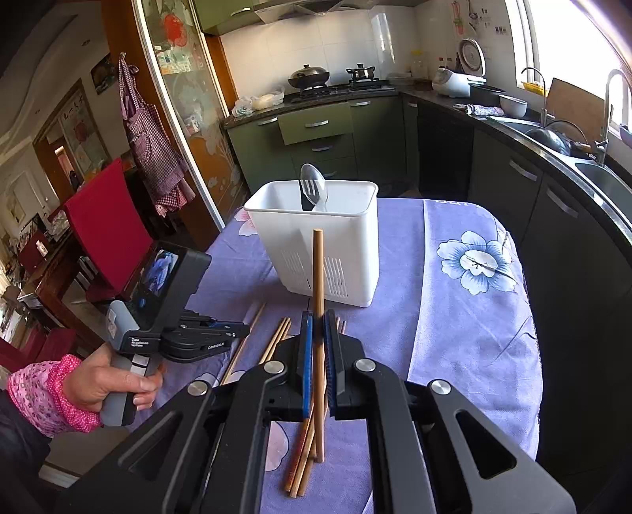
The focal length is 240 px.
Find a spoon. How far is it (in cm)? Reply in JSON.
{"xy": [314, 186], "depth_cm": 27.5}
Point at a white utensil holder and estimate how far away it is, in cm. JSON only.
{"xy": [348, 245], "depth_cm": 24.4}
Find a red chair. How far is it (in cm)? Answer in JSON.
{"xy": [107, 222], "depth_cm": 86.4}
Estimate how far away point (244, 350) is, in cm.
31.3
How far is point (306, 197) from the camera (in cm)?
29.0
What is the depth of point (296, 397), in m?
0.07
